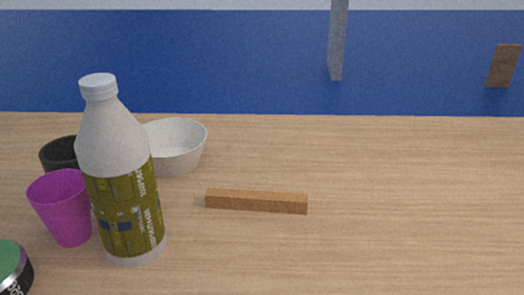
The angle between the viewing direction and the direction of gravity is 57 deg.
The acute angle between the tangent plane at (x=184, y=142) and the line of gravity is 21 deg.
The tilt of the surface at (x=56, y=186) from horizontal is 81 deg.
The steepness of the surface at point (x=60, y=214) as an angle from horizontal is 81 deg.
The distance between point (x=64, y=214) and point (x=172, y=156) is 15.0 cm.
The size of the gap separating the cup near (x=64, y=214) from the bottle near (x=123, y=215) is 1.3 cm.
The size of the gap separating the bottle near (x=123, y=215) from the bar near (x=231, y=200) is 6.0 cm.
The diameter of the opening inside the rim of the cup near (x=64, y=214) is 5.8 cm.
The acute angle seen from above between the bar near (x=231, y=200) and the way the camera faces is 83 deg.
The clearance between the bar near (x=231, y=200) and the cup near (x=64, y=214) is 12.8 cm.
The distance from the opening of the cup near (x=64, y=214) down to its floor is 6.3 cm.
